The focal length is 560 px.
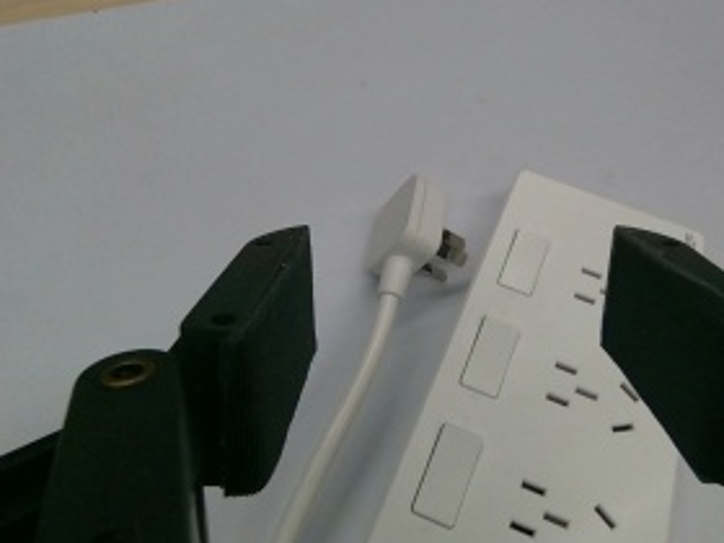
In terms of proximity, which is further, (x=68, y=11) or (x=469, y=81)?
(x=68, y=11)

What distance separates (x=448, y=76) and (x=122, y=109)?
0.560 feet

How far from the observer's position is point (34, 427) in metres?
0.211

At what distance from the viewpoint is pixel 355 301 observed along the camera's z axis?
9.33 inches

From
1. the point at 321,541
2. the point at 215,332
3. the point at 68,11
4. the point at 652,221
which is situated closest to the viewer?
the point at 215,332

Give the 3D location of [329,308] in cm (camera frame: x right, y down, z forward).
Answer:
(-1.2, 1.5, 23.5)

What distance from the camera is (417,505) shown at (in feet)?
0.560

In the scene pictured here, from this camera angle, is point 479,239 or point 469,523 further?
point 479,239

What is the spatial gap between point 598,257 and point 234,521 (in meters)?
0.166

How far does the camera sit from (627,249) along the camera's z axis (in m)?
0.095

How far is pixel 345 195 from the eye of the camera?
0.266 m

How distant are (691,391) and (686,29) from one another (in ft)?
1.162

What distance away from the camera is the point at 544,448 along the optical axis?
0.179 metres

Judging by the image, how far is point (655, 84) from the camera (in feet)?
1.024

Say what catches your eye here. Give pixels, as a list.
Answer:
- cord (347, 412)

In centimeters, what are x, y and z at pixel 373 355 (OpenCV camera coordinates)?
(0.5, 2.9, 19.9)

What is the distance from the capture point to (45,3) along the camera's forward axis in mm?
333

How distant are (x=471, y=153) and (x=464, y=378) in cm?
13.3
